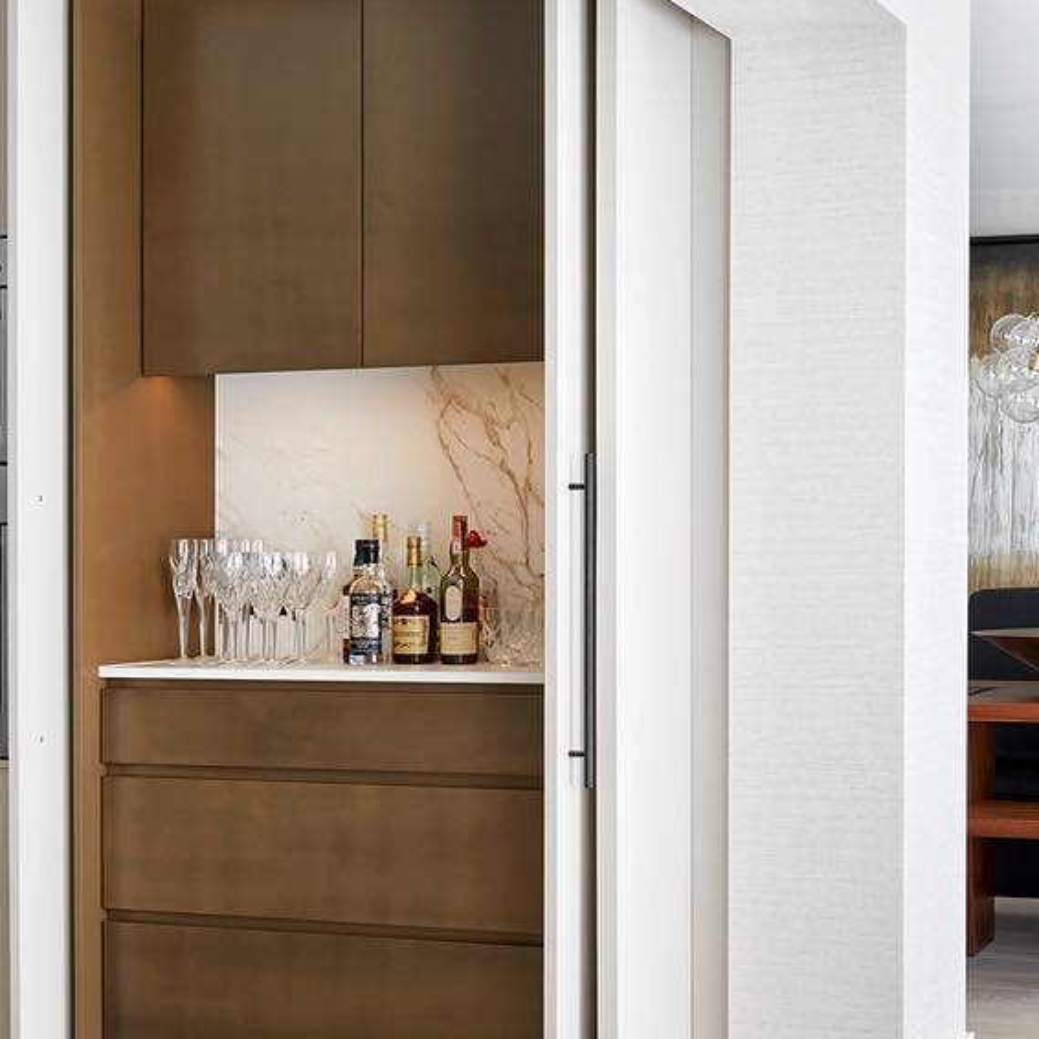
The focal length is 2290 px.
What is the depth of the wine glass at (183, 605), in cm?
475.0
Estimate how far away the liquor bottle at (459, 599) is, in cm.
456.6
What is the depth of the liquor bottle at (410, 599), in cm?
452.0
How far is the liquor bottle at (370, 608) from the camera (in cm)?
457.4
